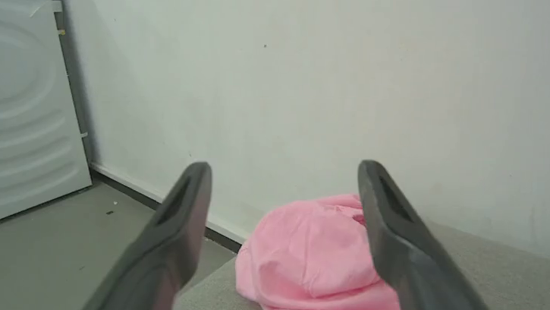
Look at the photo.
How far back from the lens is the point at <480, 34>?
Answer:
About 16.8 inches.
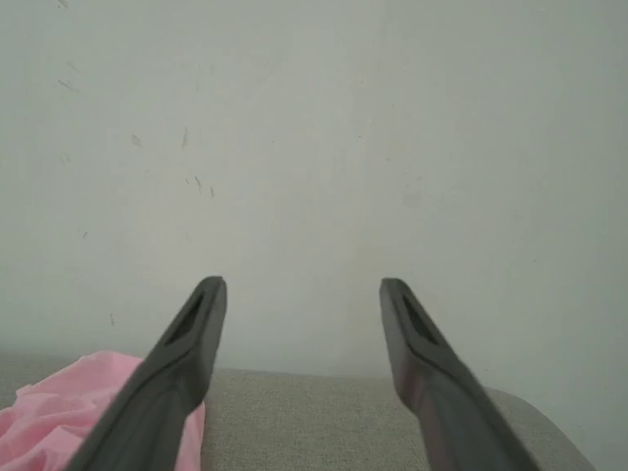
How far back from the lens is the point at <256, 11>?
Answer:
About 17.8 inches.
